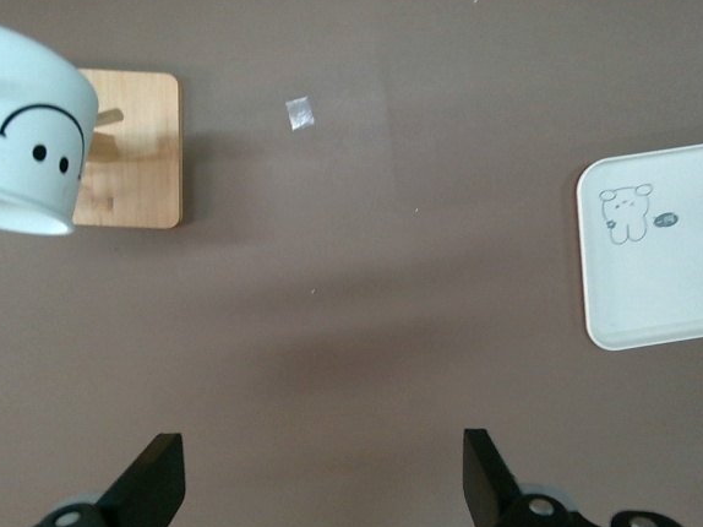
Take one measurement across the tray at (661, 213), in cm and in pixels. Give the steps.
Physical size ≈ 21.9 cm
Edge pixels: (659, 150), (672, 341)
Size in the image = √((672 - 659)² + (341 - 150)²) = 191 px
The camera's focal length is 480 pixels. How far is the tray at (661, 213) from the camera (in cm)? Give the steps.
Depth = focal length · physical size / size in the image = 480 · 21.9 / 191 = 55.0 cm
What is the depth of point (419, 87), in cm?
50.2
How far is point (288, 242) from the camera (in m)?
0.52
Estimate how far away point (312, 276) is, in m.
0.53
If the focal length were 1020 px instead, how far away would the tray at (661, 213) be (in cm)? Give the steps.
Depth = focal length · physical size / size in the image = 1020 · 21.9 / 191 = 117.0 cm
